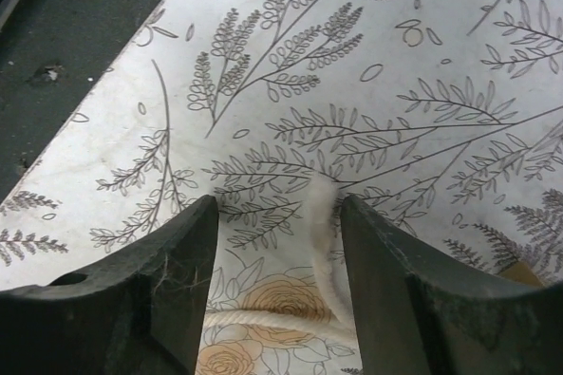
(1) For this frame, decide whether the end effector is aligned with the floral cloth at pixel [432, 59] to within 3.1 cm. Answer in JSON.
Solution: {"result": false}
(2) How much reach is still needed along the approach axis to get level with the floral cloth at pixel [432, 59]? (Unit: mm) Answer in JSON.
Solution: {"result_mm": 25}
